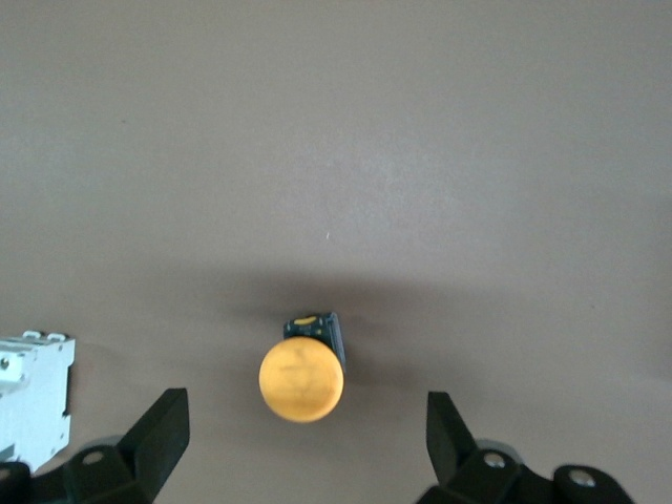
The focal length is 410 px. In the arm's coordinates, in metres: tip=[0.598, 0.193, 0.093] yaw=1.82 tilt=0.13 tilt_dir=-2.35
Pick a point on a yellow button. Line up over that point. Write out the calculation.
Yellow button: pixel (299, 373)
Where the gripper would land: (317, 384)
Offset right in the image ≈ -0.008 m
Offset up in the image ≈ 0.005 m
Image right, in the arm's axes = (cos(yaw), sin(yaw)) = (cos(1.82), sin(1.82)) = (-0.247, 0.969)
Image up, in the arm's axes = (-sin(yaw), cos(yaw)) = (-0.969, -0.247)
Move = offset right × image right + offset up × image up = -0.008 × (-0.247, 0.969) + 0.005 × (-0.969, -0.247) = (-0.003, -0.009) m
Goal = tip + move = (0.598, 0.193) + (-0.003, -0.009) = (0.595, 0.184) m
Length of the move = √((-0.003)² + (-0.009)²) = 0.009 m
Lined up before the move (within 0.02 m)? 0.009 < 0.02, so yes
